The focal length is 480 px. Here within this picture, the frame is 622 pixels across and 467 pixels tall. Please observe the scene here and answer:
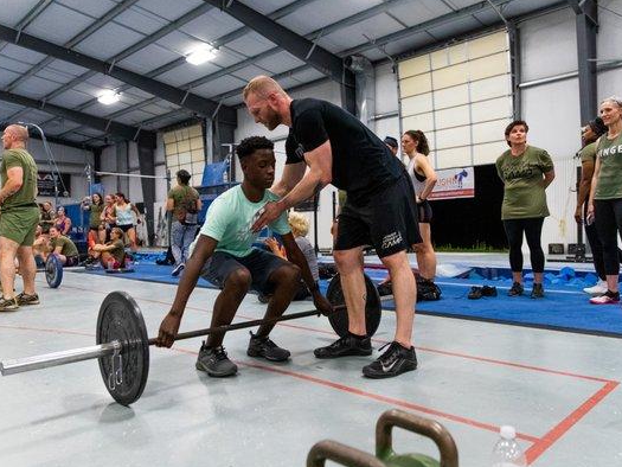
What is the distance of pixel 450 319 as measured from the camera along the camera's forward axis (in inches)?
114

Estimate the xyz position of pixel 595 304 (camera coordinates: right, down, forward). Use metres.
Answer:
(1.89, 0.47, 3.15)

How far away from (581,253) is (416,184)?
3.53 metres

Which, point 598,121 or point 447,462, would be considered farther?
point 598,121

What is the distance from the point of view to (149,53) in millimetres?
11332

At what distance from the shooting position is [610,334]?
2.28m

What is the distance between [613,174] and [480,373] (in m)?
1.86

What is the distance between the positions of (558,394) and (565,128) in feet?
26.5

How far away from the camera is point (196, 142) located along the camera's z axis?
1540 cm

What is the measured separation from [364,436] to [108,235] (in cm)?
747

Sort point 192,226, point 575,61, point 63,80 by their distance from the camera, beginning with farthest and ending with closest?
point 63,80 → point 575,61 → point 192,226

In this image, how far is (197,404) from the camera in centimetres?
159

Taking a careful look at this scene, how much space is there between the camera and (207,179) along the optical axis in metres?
8.05

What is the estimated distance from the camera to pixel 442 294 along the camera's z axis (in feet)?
12.9

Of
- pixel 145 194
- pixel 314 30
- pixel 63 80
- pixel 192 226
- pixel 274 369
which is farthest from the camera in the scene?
pixel 145 194

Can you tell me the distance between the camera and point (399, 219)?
1.93 metres

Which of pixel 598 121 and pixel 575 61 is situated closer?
pixel 598 121

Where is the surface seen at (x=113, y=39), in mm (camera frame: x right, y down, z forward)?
(-4385, -4299, 10860)

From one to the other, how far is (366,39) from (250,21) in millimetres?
2466

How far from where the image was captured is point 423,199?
3.57m

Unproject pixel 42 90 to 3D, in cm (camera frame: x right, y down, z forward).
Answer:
(-796, -423, 1457)

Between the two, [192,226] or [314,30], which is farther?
[314,30]

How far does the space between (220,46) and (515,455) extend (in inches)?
433
